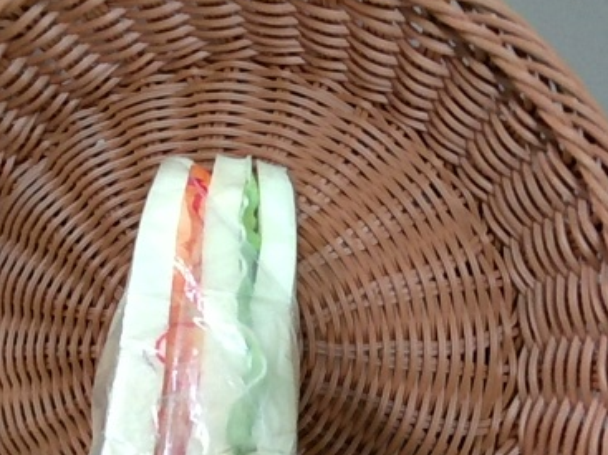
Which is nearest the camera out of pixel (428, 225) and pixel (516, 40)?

pixel (516, 40)

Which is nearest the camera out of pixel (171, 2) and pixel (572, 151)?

pixel (572, 151)

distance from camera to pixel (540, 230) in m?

about 0.22 m

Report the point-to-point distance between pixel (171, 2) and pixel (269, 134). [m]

about 0.06 m

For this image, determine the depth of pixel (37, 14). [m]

about 0.22 m

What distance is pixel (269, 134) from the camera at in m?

about 0.25 m

